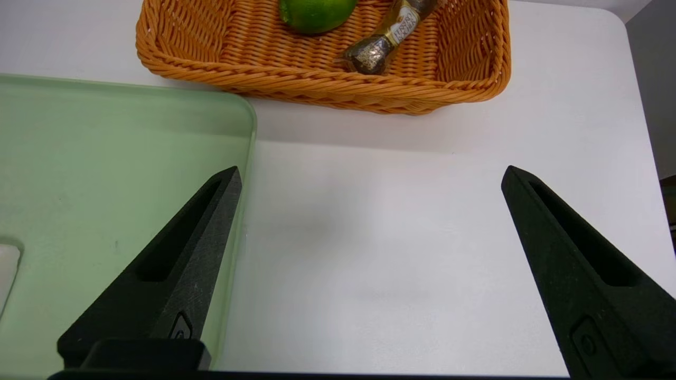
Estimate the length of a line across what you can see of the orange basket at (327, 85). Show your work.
True size ≈ 29.0 cm
Edges: (139, 57), (509, 57)
Apparent size = 509 - 139 = 370 px
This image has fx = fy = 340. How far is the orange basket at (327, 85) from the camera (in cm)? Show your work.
Depth = focal length × true size / apparent size = 340 × 29.0 / 370 = 26.6 cm
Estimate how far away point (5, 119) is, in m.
0.329
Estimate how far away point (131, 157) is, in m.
0.323
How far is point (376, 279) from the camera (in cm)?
30.1
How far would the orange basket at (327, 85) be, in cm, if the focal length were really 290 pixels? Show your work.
Depth = focal length × true size / apparent size = 290 × 29.0 / 370 = 22.7 cm
